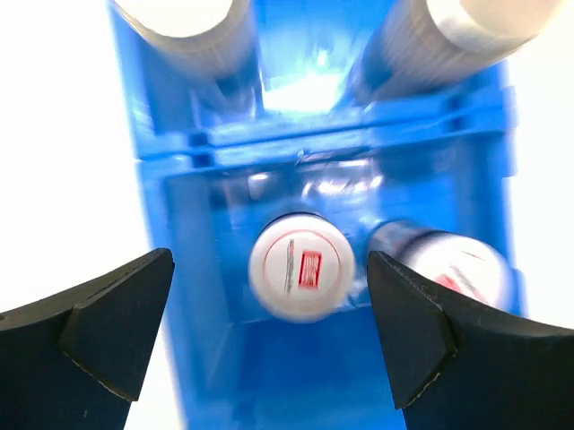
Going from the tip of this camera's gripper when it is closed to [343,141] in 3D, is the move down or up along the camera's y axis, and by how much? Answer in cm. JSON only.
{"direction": "up", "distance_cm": 6.0}

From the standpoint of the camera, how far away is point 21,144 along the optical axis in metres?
0.304

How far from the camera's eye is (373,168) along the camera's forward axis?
30.5 cm

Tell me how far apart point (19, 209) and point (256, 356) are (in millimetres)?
245

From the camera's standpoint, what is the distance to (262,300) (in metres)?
0.215

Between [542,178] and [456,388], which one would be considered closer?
[456,388]

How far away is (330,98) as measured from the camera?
0.301m

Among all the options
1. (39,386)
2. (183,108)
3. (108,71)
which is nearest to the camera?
(39,386)

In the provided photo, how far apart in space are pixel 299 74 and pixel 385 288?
23.0 cm

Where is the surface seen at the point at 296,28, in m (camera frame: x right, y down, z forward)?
(0.014, -0.161, 0.296)

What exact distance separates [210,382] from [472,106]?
0.753 ft

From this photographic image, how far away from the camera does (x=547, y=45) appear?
30.0 centimetres

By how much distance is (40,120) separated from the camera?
0.302 m

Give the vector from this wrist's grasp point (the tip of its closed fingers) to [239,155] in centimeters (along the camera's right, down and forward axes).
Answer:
(-1.8, -5.2, 4.8)

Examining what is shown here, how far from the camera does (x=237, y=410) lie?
210 millimetres

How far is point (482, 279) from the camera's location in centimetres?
21.5

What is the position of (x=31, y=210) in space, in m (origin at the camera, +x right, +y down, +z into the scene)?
(-0.220, -0.007, 0.308)

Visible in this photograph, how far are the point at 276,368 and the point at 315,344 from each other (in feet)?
0.135

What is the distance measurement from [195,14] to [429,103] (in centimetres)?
13.3

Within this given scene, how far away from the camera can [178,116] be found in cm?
23.5

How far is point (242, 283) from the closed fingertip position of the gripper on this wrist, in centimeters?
16.9

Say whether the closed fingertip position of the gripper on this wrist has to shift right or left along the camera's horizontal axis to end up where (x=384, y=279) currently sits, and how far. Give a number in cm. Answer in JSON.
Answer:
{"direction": "right", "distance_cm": 4.2}

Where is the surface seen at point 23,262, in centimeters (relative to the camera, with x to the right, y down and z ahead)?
(-23.0, 3.9, 31.2)

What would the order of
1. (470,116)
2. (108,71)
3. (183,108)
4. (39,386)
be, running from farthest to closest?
(108,71) > (183,108) > (470,116) > (39,386)

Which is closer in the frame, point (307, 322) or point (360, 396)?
point (360, 396)

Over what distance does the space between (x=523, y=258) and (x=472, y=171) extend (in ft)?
0.349
